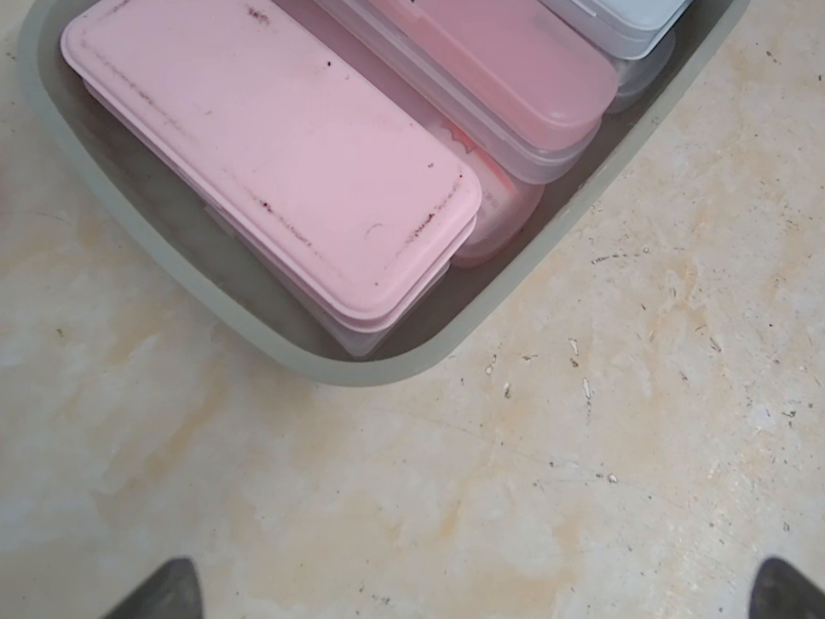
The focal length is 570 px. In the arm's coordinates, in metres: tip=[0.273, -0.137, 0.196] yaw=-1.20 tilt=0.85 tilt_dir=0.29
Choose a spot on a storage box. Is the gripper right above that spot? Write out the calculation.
Storage box: at (718, 0)
Where the gripper would land: (422, 517)
Offset right in the image: about 0.164 m
Offset up in the image: about 0.256 m
Image right, in the arm's axes = (cos(yaw), sin(yaw)) = (cos(-1.20), sin(-1.20)) = (0.362, -0.932)
Image up, in the arm's axes = (-sin(yaw), cos(yaw)) = (0.932, 0.362)
Move = offset right * image right + offset up * image up = 0.164 * (0.362, -0.932) + 0.256 * (0.932, 0.362) = (0.298, -0.060) m
Target = tip + move = (0.273, -0.137) + (0.298, -0.060) = (0.571, -0.197) m
Distance to move = sqrt(0.298^2 + (-0.060)^2) = 0.304 m
Lined up (within 0.02 m)? 0.304 >= 0.02, so no
